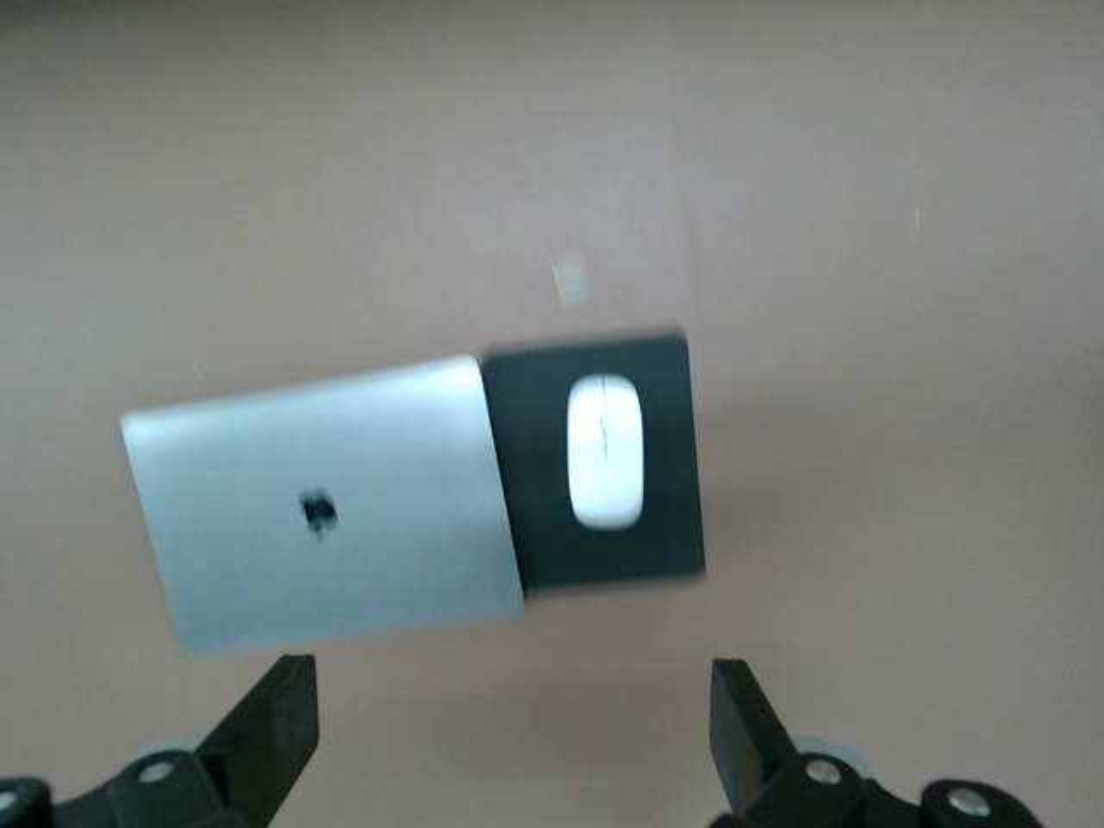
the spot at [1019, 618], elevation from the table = 0 millimeters.
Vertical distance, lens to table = 529 millimeters.
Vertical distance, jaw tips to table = 380 millimeters.
